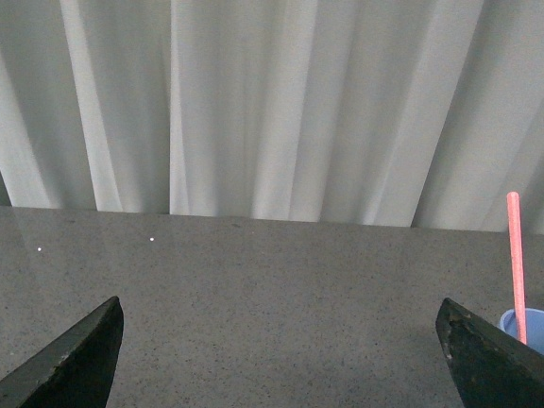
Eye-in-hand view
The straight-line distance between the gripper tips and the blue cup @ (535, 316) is 37.0 cm.
